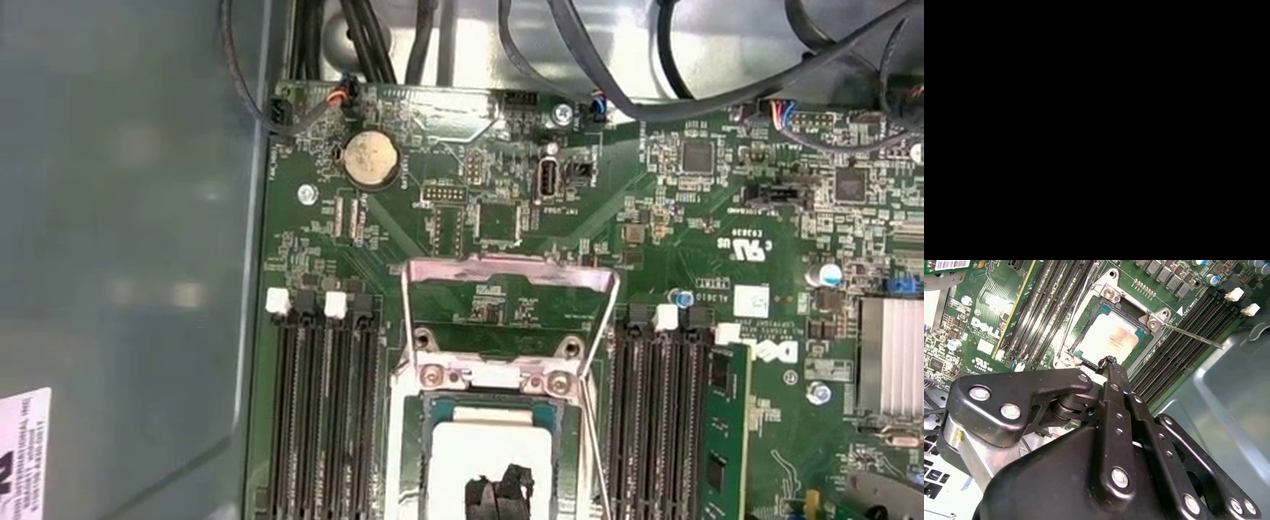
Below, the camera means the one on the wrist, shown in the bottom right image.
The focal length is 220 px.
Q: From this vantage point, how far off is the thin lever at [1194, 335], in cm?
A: 19.1 cm
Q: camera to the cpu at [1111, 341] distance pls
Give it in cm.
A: 19.2 cm
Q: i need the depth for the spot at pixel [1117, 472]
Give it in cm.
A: 6.5 cm
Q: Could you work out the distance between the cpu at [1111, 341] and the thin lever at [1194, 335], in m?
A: 0.075 m
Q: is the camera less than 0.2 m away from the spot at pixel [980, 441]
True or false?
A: true
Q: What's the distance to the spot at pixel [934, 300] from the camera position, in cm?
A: 17.3 cm
